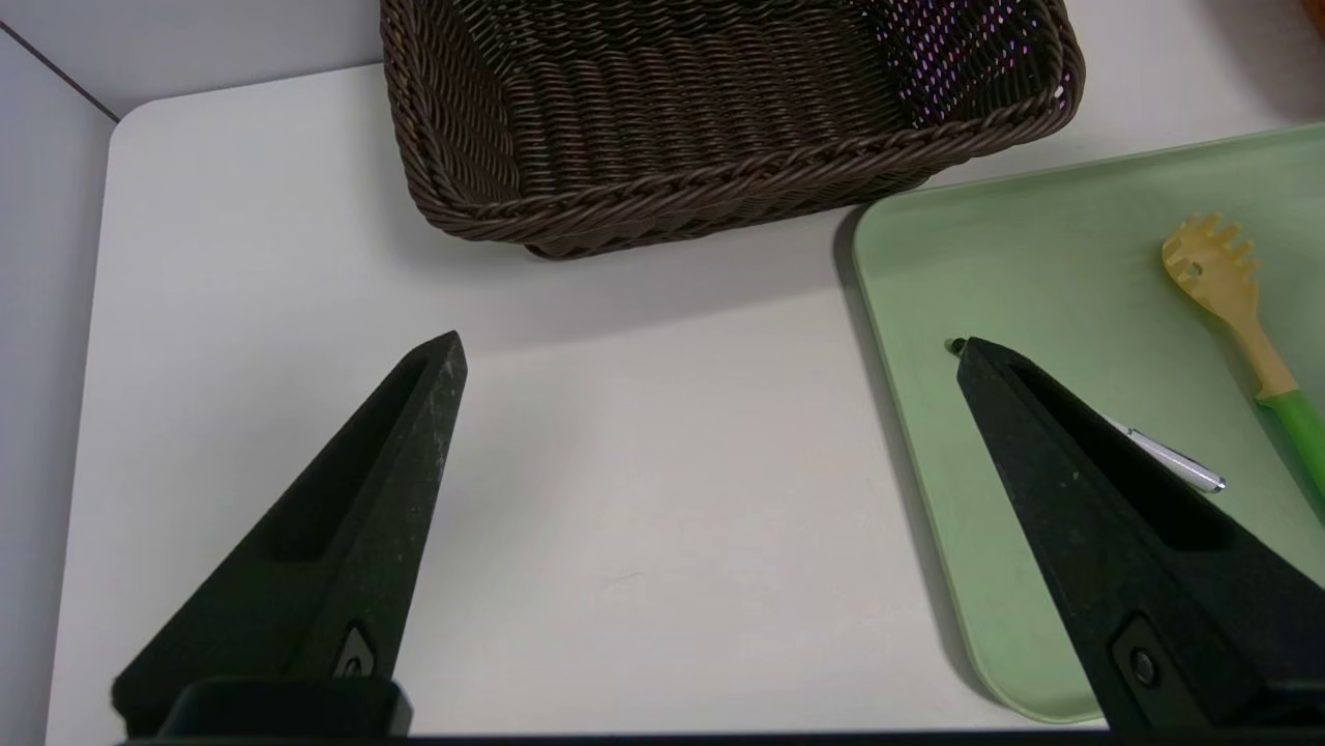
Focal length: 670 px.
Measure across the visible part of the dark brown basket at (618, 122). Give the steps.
Actual span ≈ 28.4 cm
Edges: (395, 128), (1058, 128)
Span in the image = 1058 − 395 = 663 px
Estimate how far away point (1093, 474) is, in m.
0.087
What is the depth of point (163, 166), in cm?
40.8
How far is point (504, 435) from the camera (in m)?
0.345
